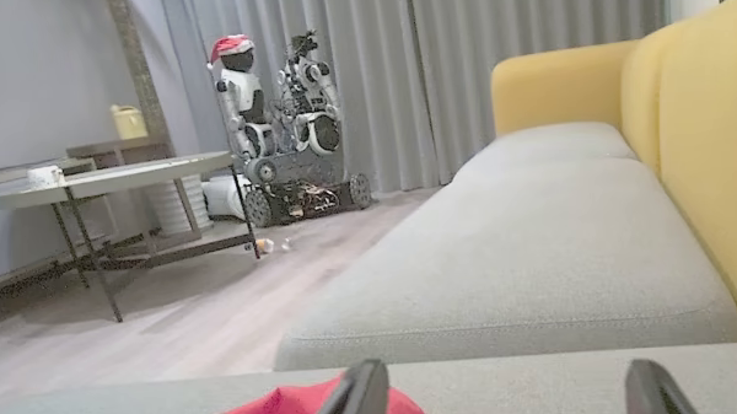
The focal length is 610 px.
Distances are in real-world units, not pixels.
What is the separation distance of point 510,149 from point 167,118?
97.91 inches

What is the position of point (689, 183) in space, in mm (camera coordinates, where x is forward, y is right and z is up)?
(1025, 570, 52)

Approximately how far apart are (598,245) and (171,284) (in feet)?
7.00

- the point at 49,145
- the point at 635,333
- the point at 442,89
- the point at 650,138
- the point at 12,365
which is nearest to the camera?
the point at 635,333

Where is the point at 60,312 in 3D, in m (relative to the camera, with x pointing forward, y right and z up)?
(2.474, -1.124, -0.406)

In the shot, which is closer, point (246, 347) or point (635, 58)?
point (246, 347)

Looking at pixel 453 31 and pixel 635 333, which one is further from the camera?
pixel 453 31

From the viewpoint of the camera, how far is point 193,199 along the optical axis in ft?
11.95

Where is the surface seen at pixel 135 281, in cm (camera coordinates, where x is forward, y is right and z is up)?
(274.9, -95.0, -32.6)

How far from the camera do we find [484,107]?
3799mm

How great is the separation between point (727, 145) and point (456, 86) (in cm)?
315.9

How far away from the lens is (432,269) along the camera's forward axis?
798 millimetres

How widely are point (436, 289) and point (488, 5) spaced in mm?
3250

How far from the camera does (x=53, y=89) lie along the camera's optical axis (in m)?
3.39

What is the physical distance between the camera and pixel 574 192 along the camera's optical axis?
112.0 cm

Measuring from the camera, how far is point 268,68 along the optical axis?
417.0cm

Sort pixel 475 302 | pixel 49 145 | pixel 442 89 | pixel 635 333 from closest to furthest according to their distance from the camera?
pixel 635 333, pixel 475 302, pixel 49 145, pixel 442 89

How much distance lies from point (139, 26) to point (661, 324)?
3.85 meters

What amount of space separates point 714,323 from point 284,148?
3.40 metres

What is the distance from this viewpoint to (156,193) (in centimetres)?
358.7

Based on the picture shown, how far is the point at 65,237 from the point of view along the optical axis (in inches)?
110.29

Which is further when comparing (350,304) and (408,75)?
(408,75)

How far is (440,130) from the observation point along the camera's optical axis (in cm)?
390.9
